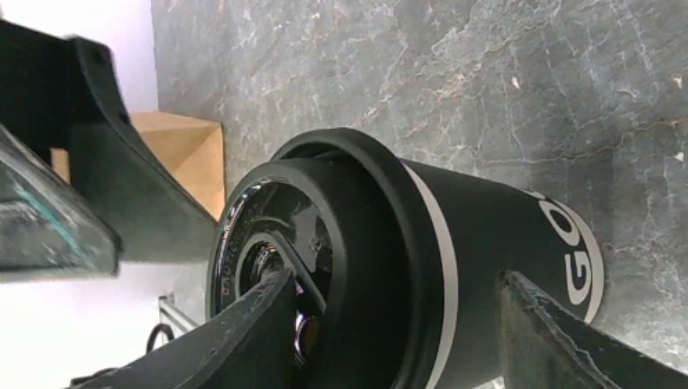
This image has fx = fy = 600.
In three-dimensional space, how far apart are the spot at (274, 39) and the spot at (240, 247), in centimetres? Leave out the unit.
31.4
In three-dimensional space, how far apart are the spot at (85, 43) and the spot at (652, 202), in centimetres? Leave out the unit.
24.5
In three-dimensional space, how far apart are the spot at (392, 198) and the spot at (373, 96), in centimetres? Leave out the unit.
21.1
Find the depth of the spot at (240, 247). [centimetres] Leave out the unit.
17.4
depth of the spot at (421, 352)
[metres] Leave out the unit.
0.135
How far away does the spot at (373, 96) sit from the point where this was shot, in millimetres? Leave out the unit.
345
